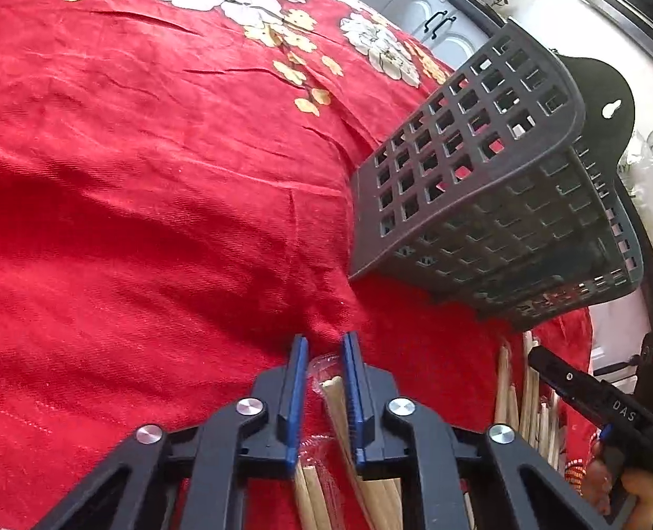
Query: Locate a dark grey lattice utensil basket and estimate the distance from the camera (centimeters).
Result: (478, 209), 10.4 cm
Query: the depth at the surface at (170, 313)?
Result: 8.9 cm.
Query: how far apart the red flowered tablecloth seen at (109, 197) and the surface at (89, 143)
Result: 2.6 cm.
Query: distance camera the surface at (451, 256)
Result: 13.6 cm.
